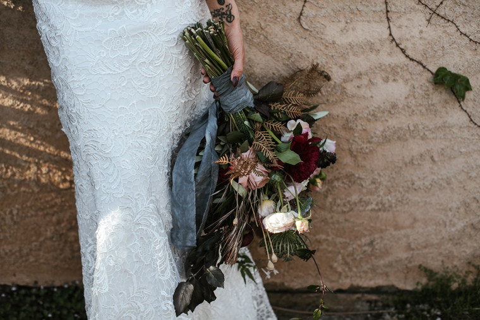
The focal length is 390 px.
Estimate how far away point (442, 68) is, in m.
1.09
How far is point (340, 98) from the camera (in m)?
1.12
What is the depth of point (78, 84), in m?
0.75
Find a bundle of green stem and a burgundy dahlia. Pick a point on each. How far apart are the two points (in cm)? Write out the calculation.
Bundle of green stem: at (210, 46), depth ≈ 79.7 cm
Burgundy dahlia: at (305, 157), depth ≈ 82.0 cm
Offset across the image ≈ 30.2 cm
Depth offset = 82.0 - 79.7 = 2.3 cm
Distance = √(offset across the image² + depth offset²) = √(30.2² + 2.3²) = 30.3 cm
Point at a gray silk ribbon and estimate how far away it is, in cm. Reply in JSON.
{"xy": [208, 170], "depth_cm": 80.9}
